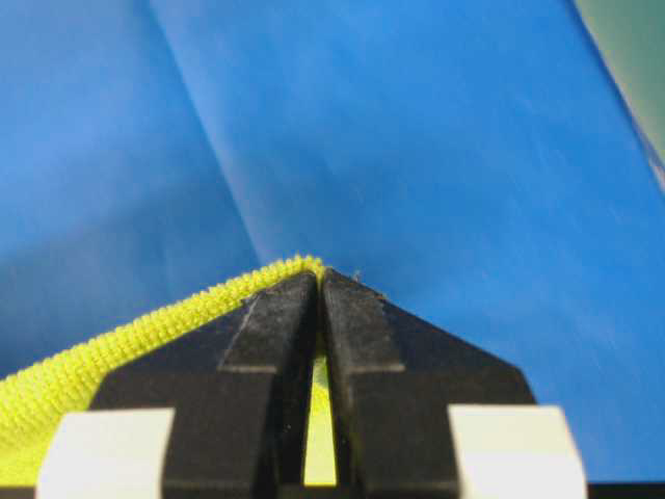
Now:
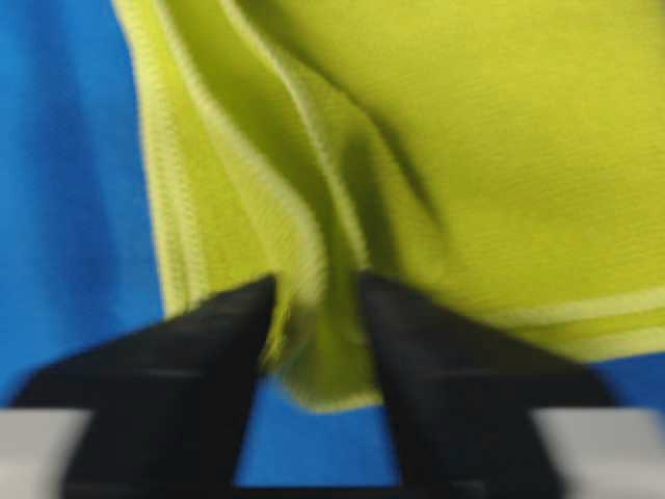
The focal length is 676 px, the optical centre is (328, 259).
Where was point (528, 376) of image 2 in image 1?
on the gripper
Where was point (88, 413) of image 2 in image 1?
on the gripper
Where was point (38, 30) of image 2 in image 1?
out of view
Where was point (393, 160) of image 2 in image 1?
out of view
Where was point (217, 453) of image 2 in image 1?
on the gripper
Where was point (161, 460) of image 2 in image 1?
on the gripper
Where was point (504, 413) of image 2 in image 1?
on the gripper
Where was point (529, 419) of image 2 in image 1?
on the gripper
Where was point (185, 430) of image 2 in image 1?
on the gripper
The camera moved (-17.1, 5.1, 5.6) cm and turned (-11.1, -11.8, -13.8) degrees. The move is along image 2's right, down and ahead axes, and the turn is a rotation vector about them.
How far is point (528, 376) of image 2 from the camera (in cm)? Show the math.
Same point in image 1: it moves with the camera, so can't triangulate
Depth by eye ≈ 8.6 cm
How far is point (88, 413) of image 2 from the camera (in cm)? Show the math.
Same point in image 1: it moves with the camera, so can't triangulate
Depth by eye ≈ 7.8 cm
